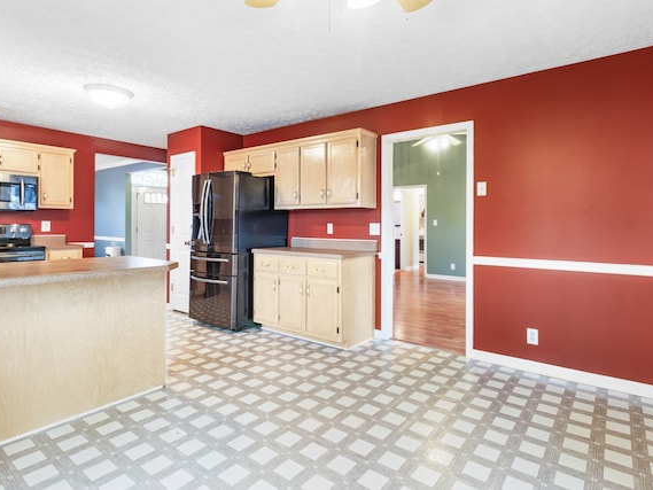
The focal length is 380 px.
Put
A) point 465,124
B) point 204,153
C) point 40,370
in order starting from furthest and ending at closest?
point 204,153 > point 465,124 > point 40,370

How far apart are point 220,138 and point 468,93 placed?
3.12 m

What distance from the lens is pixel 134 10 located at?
2249 millimetres

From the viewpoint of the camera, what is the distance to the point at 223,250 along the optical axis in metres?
4.10

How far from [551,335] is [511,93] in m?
1.97

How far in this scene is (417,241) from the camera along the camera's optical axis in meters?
9.88

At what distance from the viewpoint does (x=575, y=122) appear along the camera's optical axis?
9.17 feet

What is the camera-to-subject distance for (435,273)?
791 centimetres

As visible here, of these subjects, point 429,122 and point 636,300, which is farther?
point 429,122

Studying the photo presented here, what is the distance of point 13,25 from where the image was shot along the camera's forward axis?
243 centimetres

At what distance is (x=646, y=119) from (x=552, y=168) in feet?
2.03

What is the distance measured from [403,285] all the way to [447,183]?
7.68 ft

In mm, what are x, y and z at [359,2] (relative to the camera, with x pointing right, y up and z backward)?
(152, 1100, -1725)

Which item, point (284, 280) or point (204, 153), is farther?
point (204, 153)

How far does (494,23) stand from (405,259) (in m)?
7.44

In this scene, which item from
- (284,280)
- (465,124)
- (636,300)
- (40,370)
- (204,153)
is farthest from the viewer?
(204,153)

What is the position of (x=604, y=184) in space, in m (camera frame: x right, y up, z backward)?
(2.00, 0.44, -2.69)

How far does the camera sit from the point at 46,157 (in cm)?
471

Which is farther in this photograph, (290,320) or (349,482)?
(290,320)

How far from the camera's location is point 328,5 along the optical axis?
2162 mm

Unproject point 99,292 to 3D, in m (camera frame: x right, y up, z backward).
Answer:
(-1.40, -0.29, -2.38)

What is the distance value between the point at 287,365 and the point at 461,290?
14.0 ft

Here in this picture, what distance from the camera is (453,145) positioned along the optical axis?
294 inches
